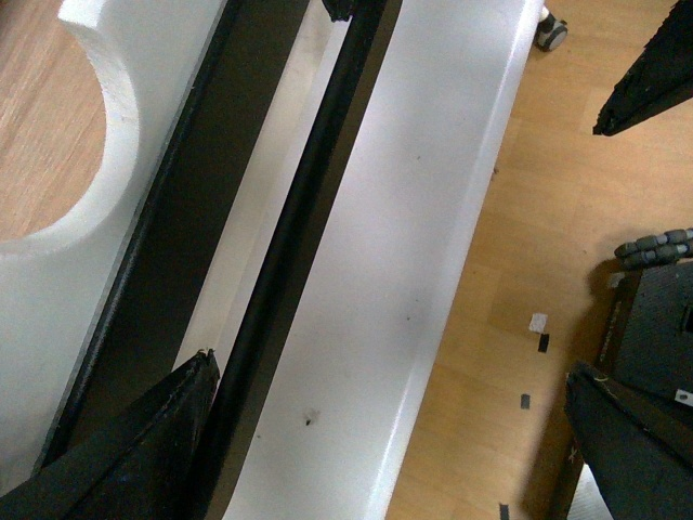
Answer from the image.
Prompt: Tracing a straight line with your finger from the semicircular notch toward the long black bar handle, do you move left or right?
Response: right

Prompt: Would the test x > width / 2 evaluate to true for the semicircular notch?
Response: no

